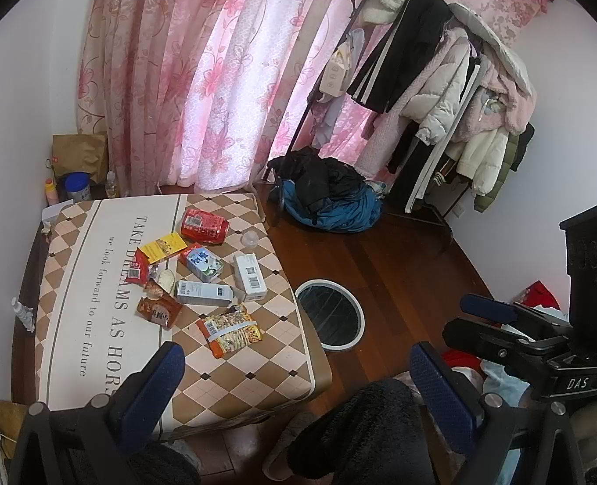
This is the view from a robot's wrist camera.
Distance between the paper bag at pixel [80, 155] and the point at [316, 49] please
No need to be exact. ~118 centimeters
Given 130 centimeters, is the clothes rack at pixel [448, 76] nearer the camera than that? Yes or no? Yes
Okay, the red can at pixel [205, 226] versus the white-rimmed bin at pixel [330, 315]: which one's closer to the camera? The red can
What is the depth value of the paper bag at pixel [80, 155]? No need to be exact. ~87 centimeters
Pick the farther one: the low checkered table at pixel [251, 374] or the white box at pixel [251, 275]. The white box
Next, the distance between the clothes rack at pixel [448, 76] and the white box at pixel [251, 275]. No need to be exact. ~111 centimeters
